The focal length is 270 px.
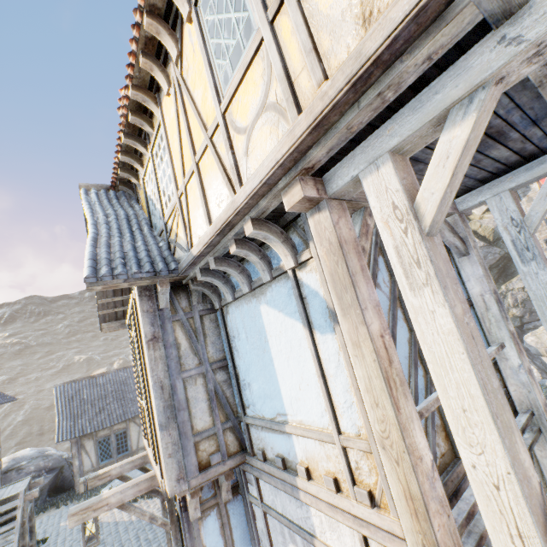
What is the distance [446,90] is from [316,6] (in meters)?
0.96

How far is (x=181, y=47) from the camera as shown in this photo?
3424 mm

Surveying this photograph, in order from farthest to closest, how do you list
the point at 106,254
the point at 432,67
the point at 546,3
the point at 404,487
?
the point at 106,254
the point at 404,487
the point at 432,67
the point at 546,3

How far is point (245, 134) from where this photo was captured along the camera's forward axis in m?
2.47

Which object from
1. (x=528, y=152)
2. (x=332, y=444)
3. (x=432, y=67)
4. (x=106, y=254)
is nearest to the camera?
(x=432, y=67)

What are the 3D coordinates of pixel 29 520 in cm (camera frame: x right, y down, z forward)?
(-836, 845, 937)

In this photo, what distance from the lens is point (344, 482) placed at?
268 centimetres

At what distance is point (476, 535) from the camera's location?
2.19 m

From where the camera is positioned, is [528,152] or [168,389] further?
[168,389]

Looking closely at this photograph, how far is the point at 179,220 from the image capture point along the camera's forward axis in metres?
4.11

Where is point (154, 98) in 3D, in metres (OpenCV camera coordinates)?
(-1.88, -2.75, 4.30)

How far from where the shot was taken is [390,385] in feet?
6.59

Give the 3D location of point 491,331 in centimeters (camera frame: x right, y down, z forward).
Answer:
(297, 78, 371)

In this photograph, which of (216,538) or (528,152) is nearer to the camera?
(528,152)

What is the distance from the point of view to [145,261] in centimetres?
409

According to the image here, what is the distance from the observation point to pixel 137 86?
4.20 metres

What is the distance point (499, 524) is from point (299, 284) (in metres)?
2.15

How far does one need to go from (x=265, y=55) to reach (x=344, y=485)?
3894 millimetres

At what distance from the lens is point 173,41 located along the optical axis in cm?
343

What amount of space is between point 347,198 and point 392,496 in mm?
2353

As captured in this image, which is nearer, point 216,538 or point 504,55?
point 504,55

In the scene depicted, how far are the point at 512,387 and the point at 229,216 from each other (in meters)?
4.22

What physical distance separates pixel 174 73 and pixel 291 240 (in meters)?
2.84
